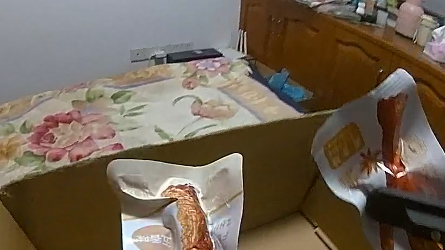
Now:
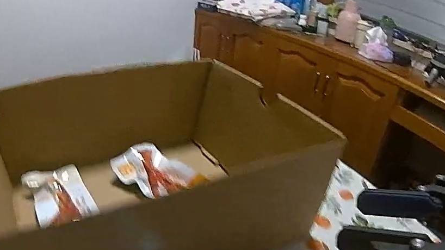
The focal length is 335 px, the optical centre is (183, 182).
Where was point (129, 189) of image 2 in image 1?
out of view
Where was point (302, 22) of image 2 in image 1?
[361, 10]
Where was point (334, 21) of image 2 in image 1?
[394, 12]
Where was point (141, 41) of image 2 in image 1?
[183, 21]
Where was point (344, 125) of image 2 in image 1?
hidden
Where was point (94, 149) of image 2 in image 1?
hidden
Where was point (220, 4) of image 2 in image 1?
out of view
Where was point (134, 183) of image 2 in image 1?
out of view
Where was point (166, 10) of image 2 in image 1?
out of view
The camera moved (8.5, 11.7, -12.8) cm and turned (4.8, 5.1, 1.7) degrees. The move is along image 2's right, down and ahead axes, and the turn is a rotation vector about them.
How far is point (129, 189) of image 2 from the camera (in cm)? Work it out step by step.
In image 1: out of view, so can't triangulate
Depth: about 39.6 cm
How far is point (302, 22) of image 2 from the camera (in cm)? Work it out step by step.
In image 1: (361, 10)
Lens distortion: too large to triangulate
Depth: about 164.7 cm
